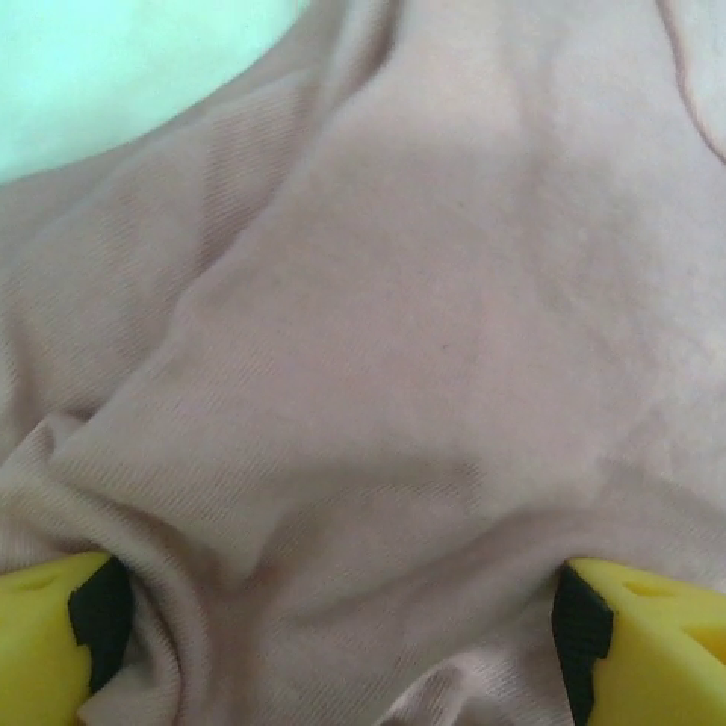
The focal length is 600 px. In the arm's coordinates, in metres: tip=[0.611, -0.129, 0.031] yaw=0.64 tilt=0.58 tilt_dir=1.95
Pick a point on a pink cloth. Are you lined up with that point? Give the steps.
Pink cloth: at (452, 309)
Spot straight below the gripper: (339, 582)
Error right in the picture ≈ 0.019 m
Error up in the picture ≈ 0.046 m
Picture right, in the arm's axes = (cos(yaw), sin(yaw)) = (cos(0.64), sin(0.64)) = (0.802, 0.597)
Picture up, in the arm's axes = (-sin(yaw), cos(yaw)) = (-0.597, 0.802)
Move = error right * picture right + error up * picture up = 0.019 * (0.802, 0.597) + 0.046 * (-0.597, 0.802) = (-0.012, 0.048) m
Goal = tip + move = (0.611, -0.129) + (-0.012, 0.048) = (0.599, -0.081) m
Distance to move = sqrt((-0.012)^2 + 0.048^2) = 0.049 m
Lined up (within 0.02 m)? 0.049 >= 0.02, so no
